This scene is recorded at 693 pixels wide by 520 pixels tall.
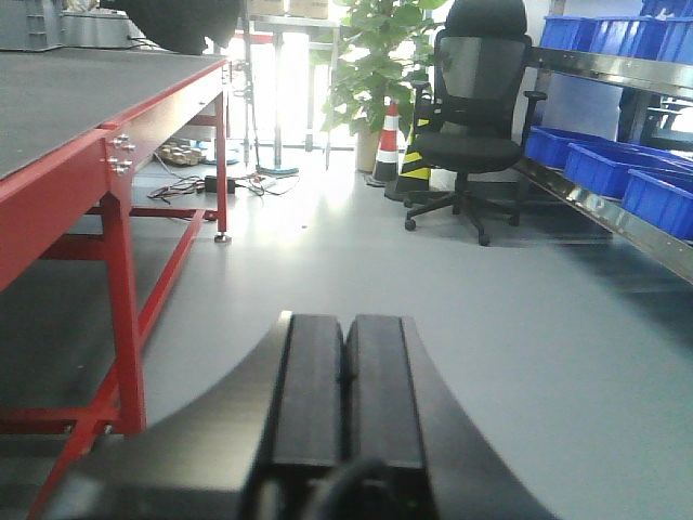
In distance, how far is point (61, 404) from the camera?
1.381 meters

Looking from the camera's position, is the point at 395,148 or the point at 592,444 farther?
the point at 395,148

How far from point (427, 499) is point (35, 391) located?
5.309ft

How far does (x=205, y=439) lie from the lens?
0.077 m

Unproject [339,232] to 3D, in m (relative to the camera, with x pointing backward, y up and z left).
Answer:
(-2.564, 0.006, -0.017)

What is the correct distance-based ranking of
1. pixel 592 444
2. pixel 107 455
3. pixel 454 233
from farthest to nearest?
pixel 454 233 → pixel 592 444 → pixel 107 455

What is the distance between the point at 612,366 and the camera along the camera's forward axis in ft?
5.505

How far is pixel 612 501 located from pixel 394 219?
1748 mm

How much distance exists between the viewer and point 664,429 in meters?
1.429

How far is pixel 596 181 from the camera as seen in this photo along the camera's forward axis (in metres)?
2.196

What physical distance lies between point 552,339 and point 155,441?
190.9cm

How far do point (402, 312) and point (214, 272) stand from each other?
0.757 meters

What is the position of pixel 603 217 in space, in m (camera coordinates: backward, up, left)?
(-2.079, 0.062, -1.033)

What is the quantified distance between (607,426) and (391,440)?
159.7cm

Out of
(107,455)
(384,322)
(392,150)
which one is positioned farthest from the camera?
(392,150)

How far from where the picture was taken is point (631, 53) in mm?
1998

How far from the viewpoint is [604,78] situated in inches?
83.91

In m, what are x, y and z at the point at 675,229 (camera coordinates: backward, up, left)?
(-1.797, 0.014, -1.130)

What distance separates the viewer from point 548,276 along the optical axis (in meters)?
2.239

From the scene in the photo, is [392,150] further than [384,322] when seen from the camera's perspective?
Yes

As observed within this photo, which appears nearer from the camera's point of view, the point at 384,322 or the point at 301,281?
the point at 384,322

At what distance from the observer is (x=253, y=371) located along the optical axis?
0.321 feet

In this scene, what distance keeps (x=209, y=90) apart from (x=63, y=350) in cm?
96.1
